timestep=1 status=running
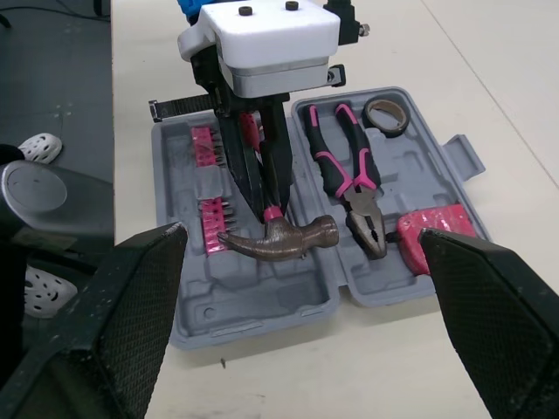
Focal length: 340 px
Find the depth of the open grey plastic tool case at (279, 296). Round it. It's 0.25 m away.
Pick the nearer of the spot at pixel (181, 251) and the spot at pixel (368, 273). The spot at pixel (181, 251), it seems.
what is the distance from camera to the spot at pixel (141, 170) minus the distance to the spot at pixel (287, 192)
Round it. Depth difference is 0.08 m.
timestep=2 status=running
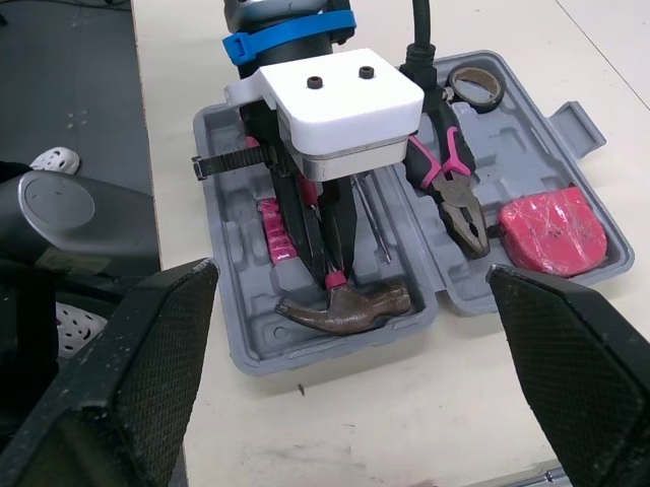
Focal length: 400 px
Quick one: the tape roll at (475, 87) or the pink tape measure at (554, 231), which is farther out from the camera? It's the tape roll.
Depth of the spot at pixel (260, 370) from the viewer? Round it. Roughly 0.21 m from the viewpoint.
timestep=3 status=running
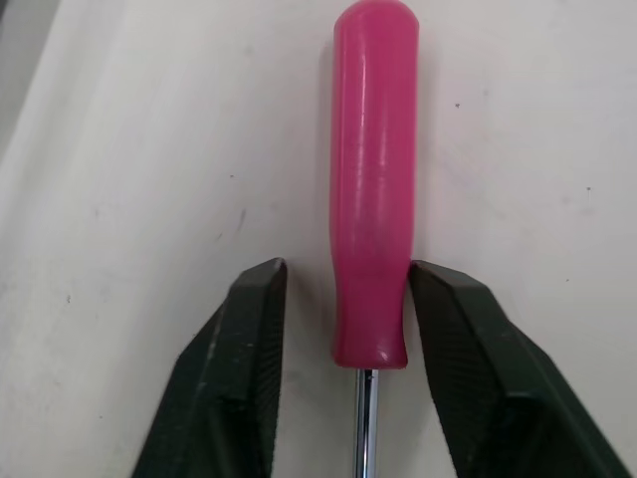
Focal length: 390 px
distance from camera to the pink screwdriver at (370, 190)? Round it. Its depth is about 0.10 m.
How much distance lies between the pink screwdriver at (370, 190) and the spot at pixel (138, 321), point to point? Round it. Approximately 0.07 m.
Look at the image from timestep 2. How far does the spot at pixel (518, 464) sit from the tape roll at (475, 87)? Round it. Just about 0.26 m.
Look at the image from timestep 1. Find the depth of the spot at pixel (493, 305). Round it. It's about 0.07 m away.
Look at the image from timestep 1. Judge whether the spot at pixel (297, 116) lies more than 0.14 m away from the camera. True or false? True
